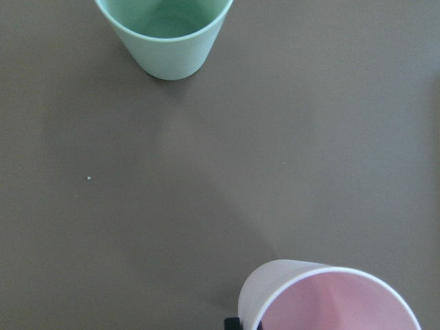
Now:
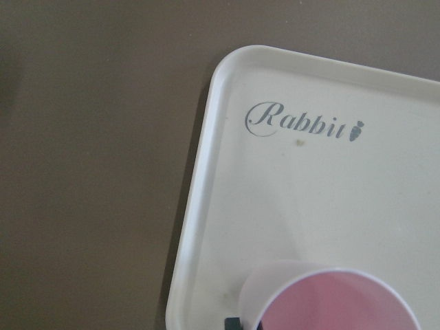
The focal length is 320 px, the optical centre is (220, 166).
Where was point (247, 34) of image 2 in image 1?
out of view
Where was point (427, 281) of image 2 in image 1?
out of view
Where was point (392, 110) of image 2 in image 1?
out of view
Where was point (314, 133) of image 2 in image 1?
out of view
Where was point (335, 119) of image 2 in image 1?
out of view
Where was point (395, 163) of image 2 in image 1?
out of view
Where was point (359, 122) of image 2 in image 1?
out of view
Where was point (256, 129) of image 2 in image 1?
out of view
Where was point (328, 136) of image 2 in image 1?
out of view
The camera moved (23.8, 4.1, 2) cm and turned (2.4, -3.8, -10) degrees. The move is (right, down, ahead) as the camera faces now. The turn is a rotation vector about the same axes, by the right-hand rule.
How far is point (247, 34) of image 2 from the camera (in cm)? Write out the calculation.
Match in image 1: out of view, so can't triangulate
Depth by eye ≈ 24.2 cm
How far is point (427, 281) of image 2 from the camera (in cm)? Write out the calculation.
Match in image 1: out of view, so can't triangulate
Depth by eye ≈ 22.6 cm
